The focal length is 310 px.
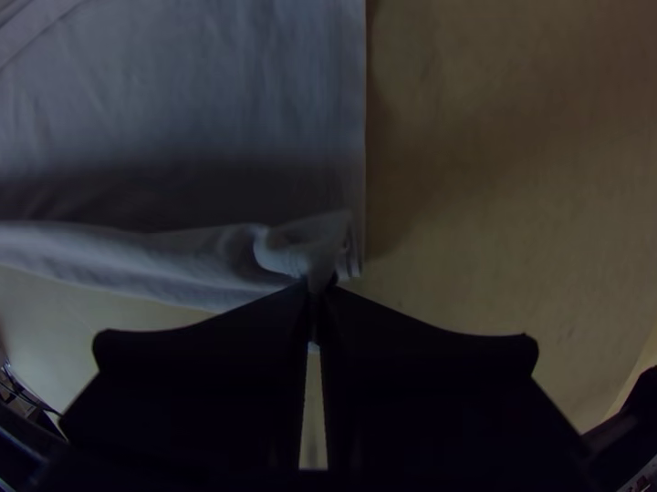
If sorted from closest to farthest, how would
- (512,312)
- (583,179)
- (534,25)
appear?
(534,25), (583,179), (512,312)

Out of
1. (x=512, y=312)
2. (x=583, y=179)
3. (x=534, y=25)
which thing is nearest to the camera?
(x=534, y=25)

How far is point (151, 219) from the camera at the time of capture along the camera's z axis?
15.1cm

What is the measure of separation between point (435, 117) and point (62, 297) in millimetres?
321

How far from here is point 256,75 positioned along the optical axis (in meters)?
0.125

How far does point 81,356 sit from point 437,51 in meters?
0.387

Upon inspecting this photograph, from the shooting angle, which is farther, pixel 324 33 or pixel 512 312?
pixel 512 312

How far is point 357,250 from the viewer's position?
0.166 metres

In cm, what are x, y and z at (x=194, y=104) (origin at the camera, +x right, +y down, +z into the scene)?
(-6.5, -6.7, 13.0)

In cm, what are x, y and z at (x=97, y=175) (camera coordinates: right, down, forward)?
(-13.5, -3.7, 14.4)

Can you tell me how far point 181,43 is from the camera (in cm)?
11.9

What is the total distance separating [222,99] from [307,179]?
0.057 metres

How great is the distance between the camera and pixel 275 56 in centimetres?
12.1

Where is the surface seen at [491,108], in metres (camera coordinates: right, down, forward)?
(0.087, -0.069, 0.137)

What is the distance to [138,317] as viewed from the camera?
19.3 centimetres

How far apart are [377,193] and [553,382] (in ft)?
0.746

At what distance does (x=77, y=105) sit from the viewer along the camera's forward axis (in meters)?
0.129

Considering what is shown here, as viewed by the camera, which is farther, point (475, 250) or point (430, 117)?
point (475, 250)

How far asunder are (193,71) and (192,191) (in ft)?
0.200

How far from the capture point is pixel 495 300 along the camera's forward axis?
0.174 meters

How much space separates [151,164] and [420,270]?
0.512 ft

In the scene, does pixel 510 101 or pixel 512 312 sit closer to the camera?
pixel 510 101

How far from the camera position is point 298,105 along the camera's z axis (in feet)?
0.427
